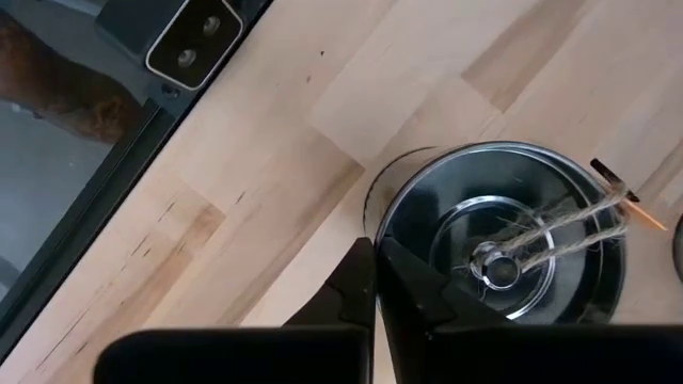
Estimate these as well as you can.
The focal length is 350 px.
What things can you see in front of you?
Shiny round container, rope, wooden surface, black frame, gripper fingers
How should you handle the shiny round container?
Grip its rim gently and keep it upright
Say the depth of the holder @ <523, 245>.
12.1 cm.
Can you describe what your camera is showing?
My dark gripper is over a light wooden surface, next to a shiny round container with a piece of rope across its rim and a black-framed edge at the upper left.
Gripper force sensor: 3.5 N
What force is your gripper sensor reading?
3.5 N
